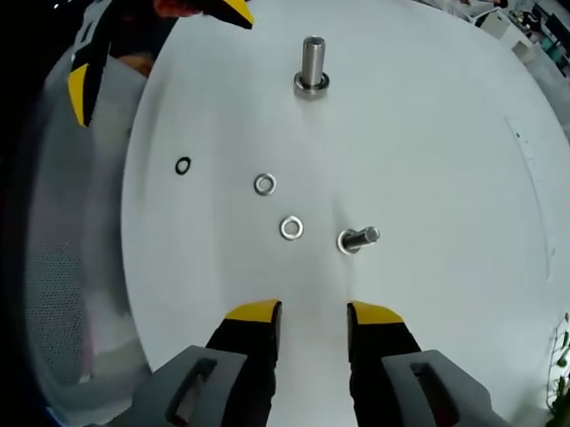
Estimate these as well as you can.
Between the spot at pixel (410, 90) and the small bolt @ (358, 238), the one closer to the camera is the small bolt @ (358, 238).
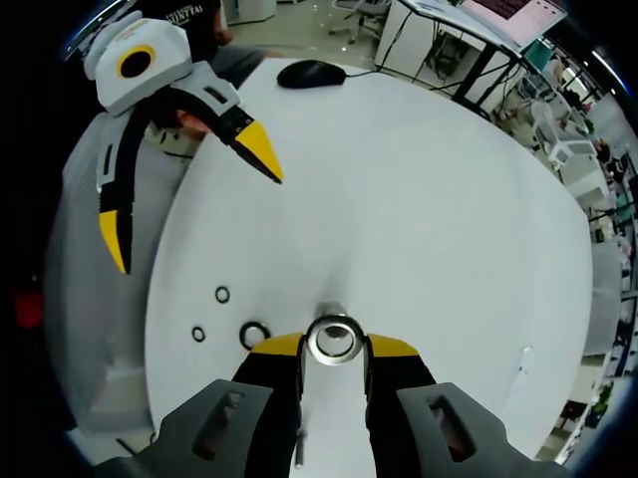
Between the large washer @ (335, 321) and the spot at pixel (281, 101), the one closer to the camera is the large washer @ (335, 321).
